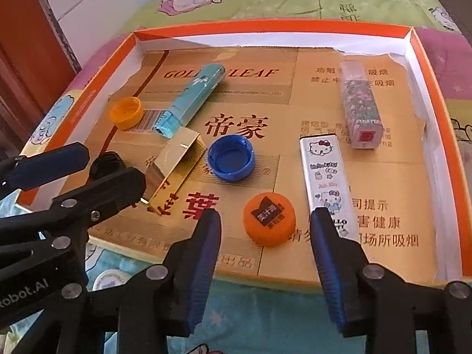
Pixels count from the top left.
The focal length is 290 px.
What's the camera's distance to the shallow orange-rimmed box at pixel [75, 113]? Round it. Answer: Around 22 centimetres.
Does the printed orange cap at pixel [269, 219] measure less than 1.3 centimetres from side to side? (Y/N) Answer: N.
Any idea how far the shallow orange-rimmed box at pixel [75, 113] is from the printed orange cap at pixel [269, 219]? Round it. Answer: Around 20 centimetres.
